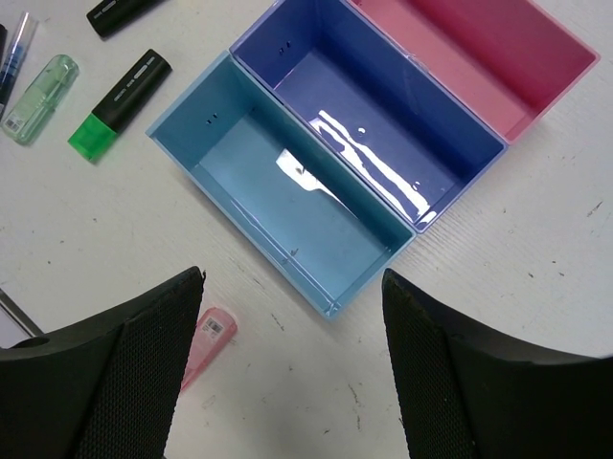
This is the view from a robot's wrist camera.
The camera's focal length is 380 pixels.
**Question:** Am I, at my fingertips, closer than 38 centimetres to the pink clip near column 205, row 344? (yes/no)
**Answer:** Yes

